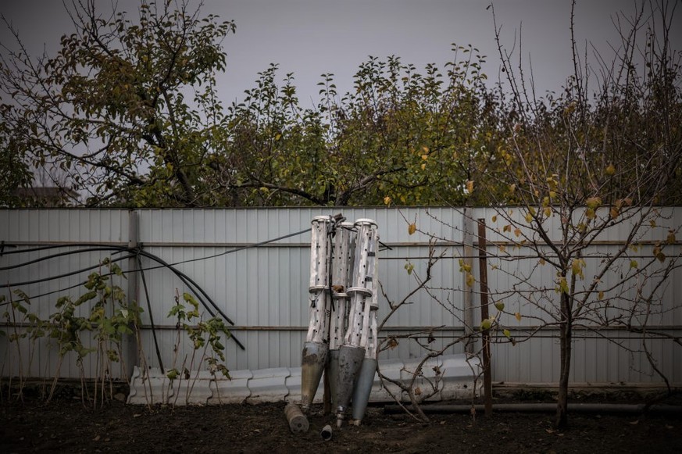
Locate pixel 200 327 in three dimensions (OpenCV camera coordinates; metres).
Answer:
(-1.42, 1.01, 6.07)

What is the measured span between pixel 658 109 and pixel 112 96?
22.6 ft

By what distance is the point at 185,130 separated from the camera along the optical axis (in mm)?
9594

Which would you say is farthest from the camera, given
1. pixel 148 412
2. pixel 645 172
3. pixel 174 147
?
pixel 174 147

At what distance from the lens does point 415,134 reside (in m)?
9.75

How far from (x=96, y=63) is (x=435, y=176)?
17.3 ft

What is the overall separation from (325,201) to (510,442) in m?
5.39

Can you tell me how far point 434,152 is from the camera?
355 inches

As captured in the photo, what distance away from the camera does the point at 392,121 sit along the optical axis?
9992mm

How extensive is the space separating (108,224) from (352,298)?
3.15 m

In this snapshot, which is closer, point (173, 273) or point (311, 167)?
point (173, 273)

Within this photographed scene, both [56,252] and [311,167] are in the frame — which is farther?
[311,167]

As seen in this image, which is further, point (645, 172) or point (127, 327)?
point (127, 327)

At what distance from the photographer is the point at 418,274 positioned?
666cm

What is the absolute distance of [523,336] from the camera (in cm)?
560

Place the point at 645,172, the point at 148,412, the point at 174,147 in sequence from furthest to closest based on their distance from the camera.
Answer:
the point at 174,147, the point at 148,412, the point at 645,172

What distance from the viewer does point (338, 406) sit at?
5355 millimetres

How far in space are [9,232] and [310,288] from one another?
3.84 m

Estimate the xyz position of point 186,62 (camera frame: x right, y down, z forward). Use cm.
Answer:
(-228, -242, 885)

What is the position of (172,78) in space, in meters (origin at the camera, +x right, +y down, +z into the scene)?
(-2.51, -2.21, 8.95)

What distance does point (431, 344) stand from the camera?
6.62 meters

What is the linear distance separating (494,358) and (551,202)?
2002 mm

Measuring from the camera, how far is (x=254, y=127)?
10.3 meters
